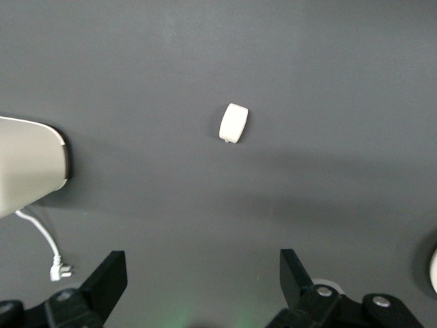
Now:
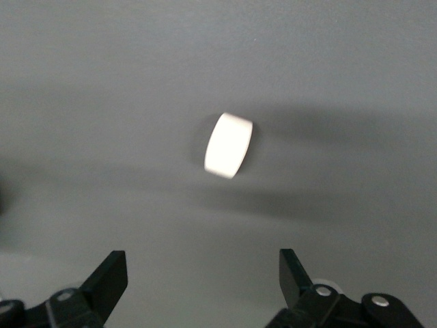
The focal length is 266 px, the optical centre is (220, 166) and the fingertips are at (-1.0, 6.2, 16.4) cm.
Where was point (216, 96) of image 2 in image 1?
[225, 91]
